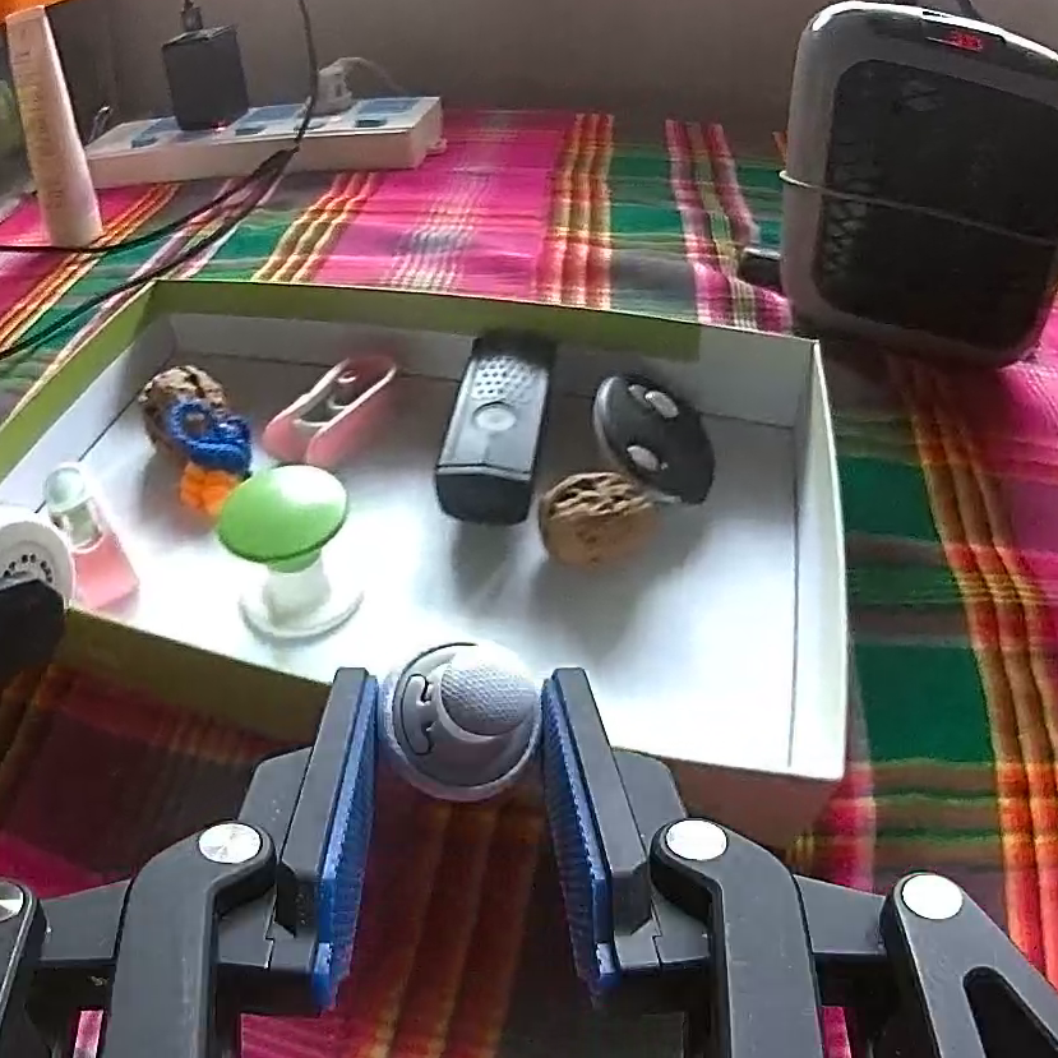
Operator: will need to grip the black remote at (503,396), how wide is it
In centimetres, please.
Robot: 2.7cm
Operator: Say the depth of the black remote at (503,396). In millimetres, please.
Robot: 228mm
